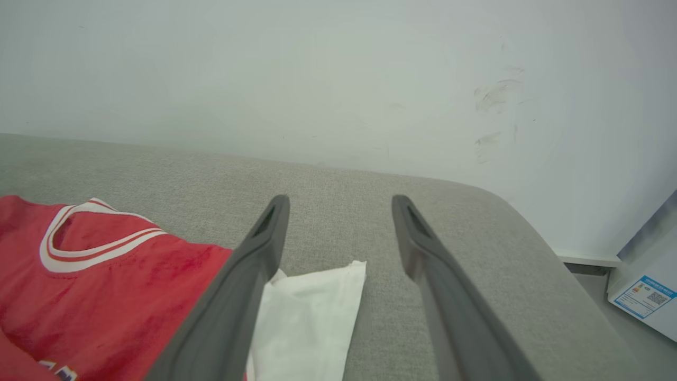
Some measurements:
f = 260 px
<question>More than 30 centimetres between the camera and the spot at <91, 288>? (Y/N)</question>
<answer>N</answer>
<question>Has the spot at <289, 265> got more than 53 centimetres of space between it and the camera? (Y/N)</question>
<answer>N</answer>
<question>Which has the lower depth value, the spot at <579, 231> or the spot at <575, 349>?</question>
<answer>spot at <575, 349></answer>
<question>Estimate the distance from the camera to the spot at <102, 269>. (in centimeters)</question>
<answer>18.9</answer>
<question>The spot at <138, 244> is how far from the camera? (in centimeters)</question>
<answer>20.3</answer>
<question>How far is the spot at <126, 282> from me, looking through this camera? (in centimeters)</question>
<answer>18.5</answer>
